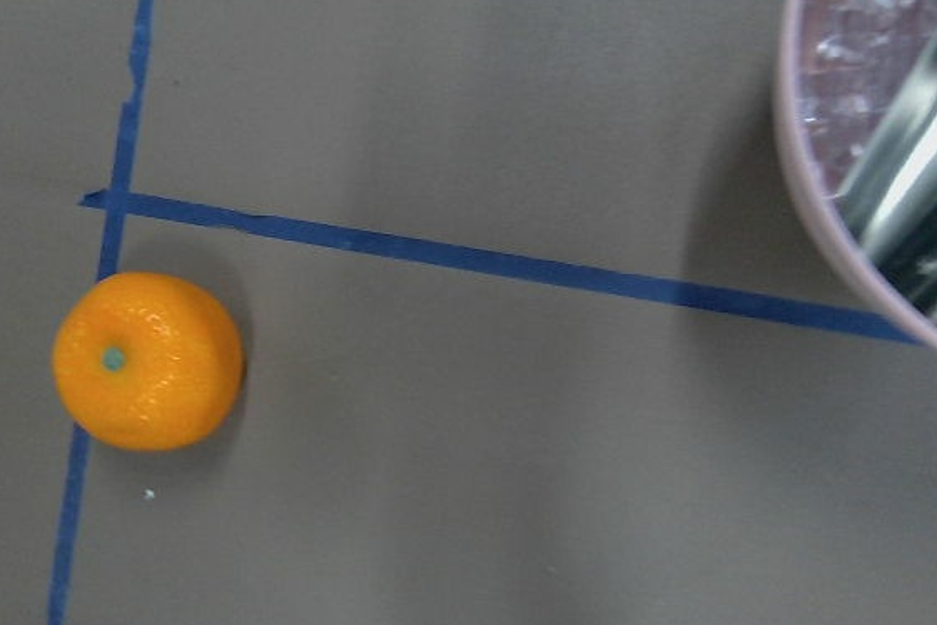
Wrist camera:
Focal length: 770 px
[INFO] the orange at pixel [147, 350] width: 7.4 cm.
